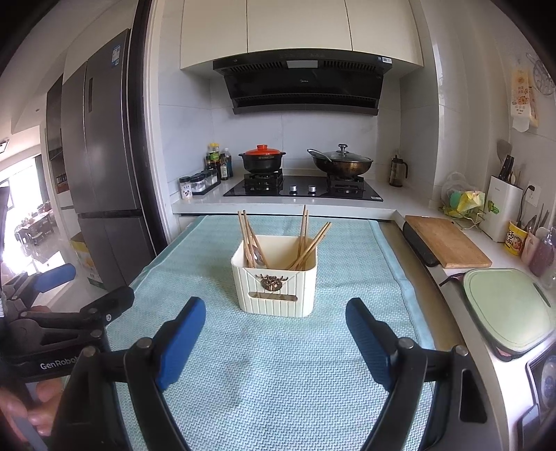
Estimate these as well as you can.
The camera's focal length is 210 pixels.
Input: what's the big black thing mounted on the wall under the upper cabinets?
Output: a range hood
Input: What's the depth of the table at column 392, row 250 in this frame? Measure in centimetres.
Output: 63.3 centimeters, roughly.
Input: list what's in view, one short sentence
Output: A fridge, a range hood, a hob with two pans, a white box of wooden-handled utensils on a cloth, cutting boards, bottles and cabinets.
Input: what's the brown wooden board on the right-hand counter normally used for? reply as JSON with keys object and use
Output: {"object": "cutting board", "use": "chopping and slicing food"}
